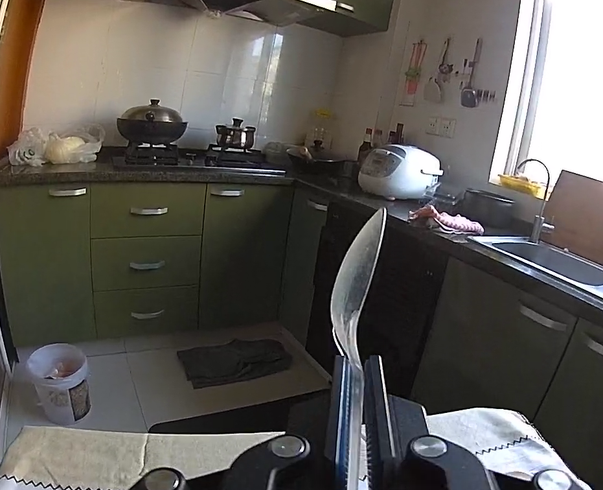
the point at <63, 24> distance to camera (m) = 1.45
the point at <274, 161> distance from viewpoint (m) = 2.02
farther one between the point at <375, 439> and the point at <411, 70> = point at <411, 70>
distance the point at <63, 24> to the point at <123, 367> (m) = 1.61
line length the point at <274, 161> to the point at <411, 70> (m) = 0.84
farther of the point at <221, 310> and the point at <123, 367> = point at <221, 310>
the point at <264, 241> distance from viewpoint (m) = 1.75
real distance the point at <221, 310> to the point at <375, 439> (m) = 1.74
